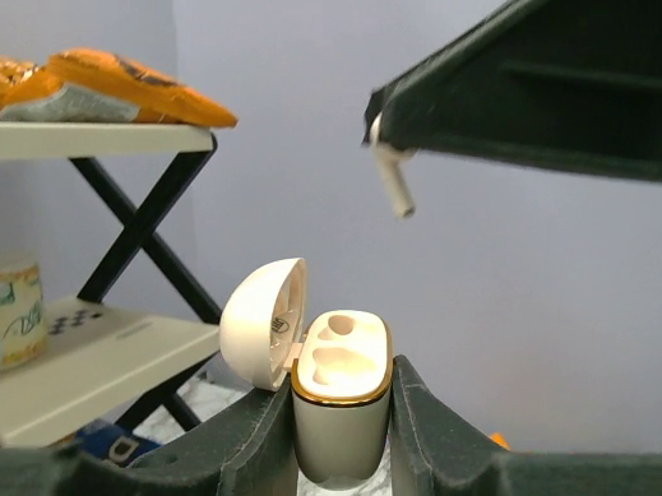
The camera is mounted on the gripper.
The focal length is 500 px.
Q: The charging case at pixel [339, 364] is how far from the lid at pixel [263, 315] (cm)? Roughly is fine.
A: About 2cm apart.
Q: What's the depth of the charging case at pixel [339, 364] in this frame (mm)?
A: 115mm from the camera.
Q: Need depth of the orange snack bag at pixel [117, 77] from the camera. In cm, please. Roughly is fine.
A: The depth is 38cm.
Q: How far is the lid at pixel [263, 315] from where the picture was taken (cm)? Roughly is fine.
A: 10cm from the camera.
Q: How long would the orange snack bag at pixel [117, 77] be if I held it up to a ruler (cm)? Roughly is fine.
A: It measures roughly 16cm.
